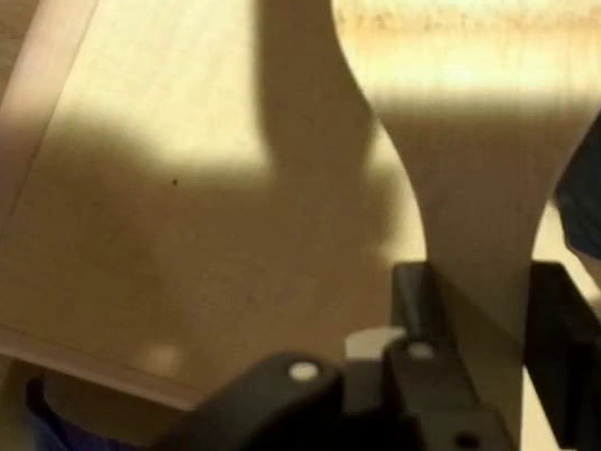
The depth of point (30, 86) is 16.0 in.
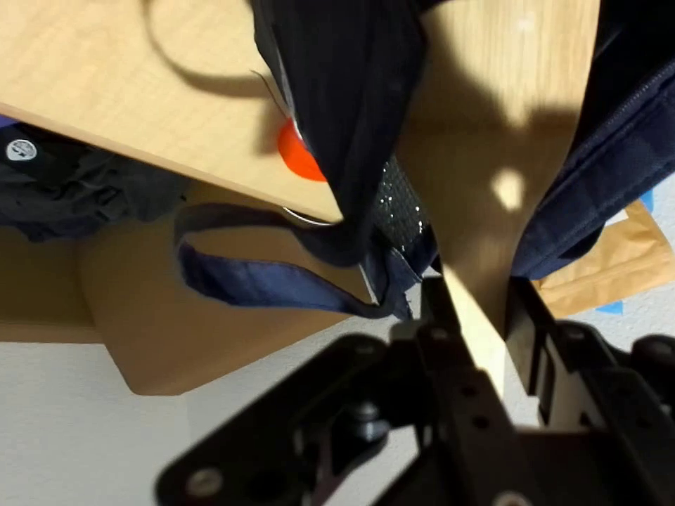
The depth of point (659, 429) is 3.3 in.
